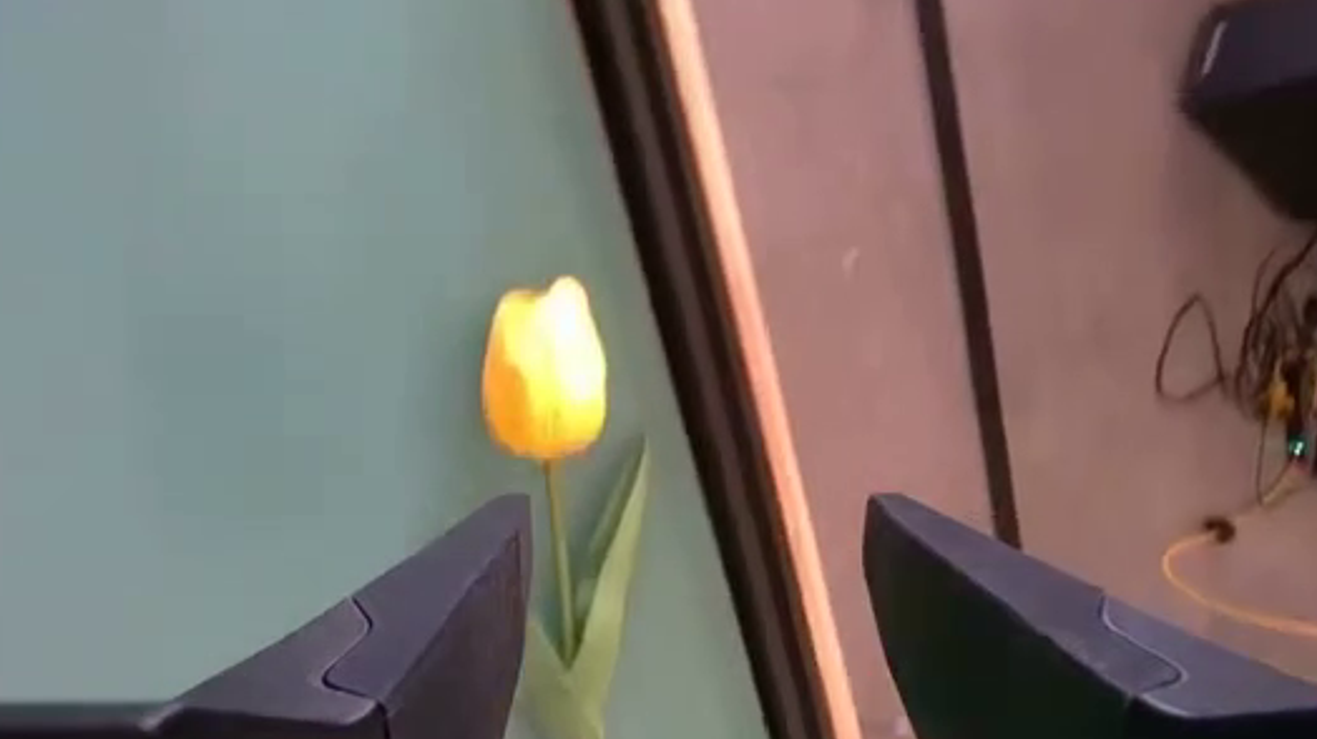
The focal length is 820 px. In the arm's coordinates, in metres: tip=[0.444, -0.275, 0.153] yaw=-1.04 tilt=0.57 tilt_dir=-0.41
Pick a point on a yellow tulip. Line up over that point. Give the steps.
Yellow tulip: at (541, 358)
Going straight down, the gripper lands at: (444, 439)
Error right in the picture ≈ 0.021 m
Error up in the picture ≈ 0.025 m
Picture right, in the arm's axes = (cos(yaw), sin(yaw)) = (cos(-1.04), sin(-1.04)) = (0.506, -0.862)
Picture up, in the arm's axes = (-sin(yaw), cos(yaw)) = (0.862, 0.506)
Move = error right × picture right + error up × picture up = 0.021 × (0.506, -0.862) + 0.025 × (0.862, 0.506) = (0.032, -0.005) m
New position = tip + move = (0.444, -0.275) + (0.032, -0.005) = (0.476, -0.280) m
Length of the move = √(0.032² + (-0.005)²) = 0.032 m
Lined up already (within 0.02 m)? 0.032 ≥ 0.02, so no
